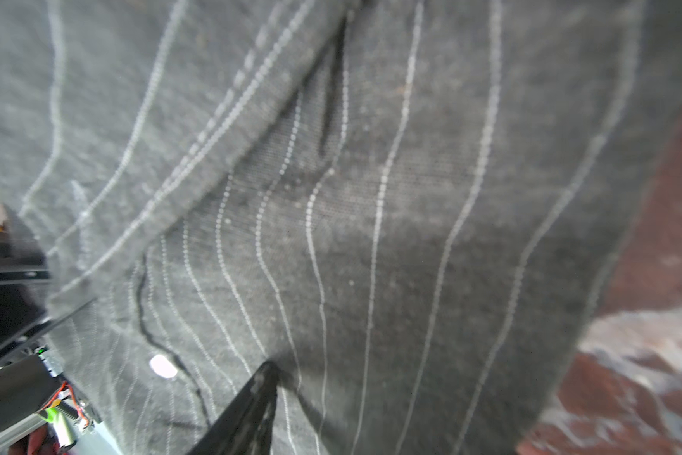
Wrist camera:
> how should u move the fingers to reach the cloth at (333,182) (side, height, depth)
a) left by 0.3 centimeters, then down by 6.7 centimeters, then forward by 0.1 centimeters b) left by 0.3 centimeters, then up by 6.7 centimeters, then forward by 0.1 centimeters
b) left by 0.3 centimeters, then up by 6.7 centimeters, then forward by 0.1 centimeters
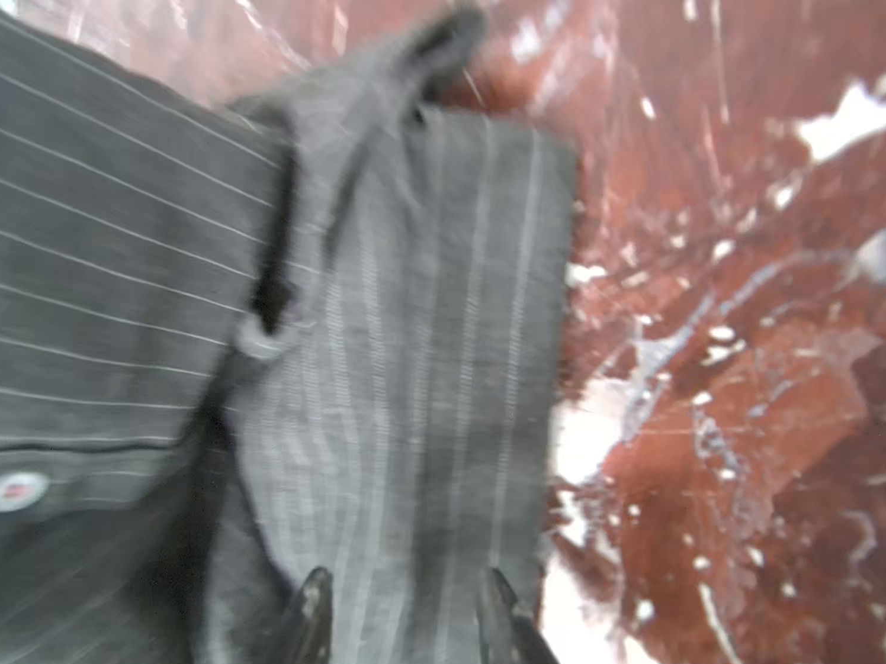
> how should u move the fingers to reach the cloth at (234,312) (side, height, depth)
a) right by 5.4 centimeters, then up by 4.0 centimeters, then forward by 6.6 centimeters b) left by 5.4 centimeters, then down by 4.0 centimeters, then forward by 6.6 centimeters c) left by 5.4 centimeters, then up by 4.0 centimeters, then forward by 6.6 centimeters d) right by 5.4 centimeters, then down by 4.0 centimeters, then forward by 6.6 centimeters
c) left by 5.4 centimeters, then up by 4.0 centimeters, then forward by 6.6 centimeters
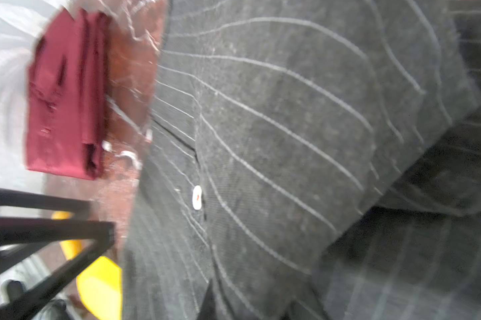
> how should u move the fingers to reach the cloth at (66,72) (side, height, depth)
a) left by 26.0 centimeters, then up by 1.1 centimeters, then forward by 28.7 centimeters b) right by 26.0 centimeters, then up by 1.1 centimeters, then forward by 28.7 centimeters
a) left by 26.0 centimeters, then up by 1.1 centimeters, then forward by 28.7 centimeters
